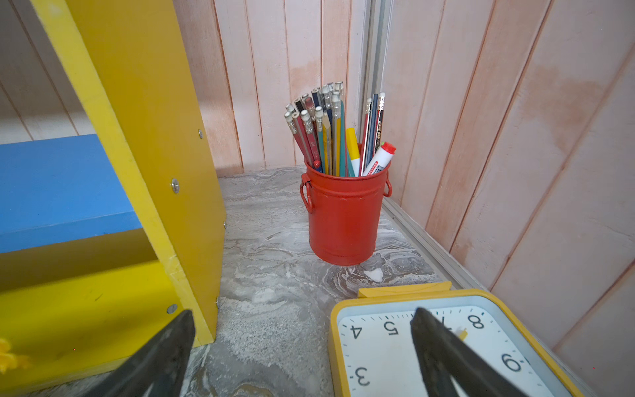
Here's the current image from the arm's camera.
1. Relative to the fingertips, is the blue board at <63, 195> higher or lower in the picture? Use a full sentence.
In the picture, the blue board at <63, 195> appears higher than the fingertips.
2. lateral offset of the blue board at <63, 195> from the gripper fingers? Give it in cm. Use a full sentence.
To line the gripper up with the blue board at <63, 195>, it needs to move 17.6 cm to the left.
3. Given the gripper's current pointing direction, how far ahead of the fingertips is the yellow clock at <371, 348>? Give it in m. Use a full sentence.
The remaining forward travel before the fingers are even with the yellow clock at <371, 348> is 0.043 m.
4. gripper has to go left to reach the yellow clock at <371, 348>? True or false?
False.
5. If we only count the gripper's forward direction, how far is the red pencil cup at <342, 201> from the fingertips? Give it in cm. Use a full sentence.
In the gripper's forward direction, the gap from the tips to the red pencil cup at <342, 201> measures 14.4 cm.
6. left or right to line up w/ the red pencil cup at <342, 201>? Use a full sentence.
To center on the red pencil cup at <342, 201>, the arm must translate right.
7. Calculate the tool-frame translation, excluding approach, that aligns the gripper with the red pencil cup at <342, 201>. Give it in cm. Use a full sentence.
The alignment correction needed for the red pencil cup at <342, 201> in the gripper's frame is 3.8 cm to the right and 2.2 cm down.
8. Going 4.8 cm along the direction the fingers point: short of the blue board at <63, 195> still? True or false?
True.
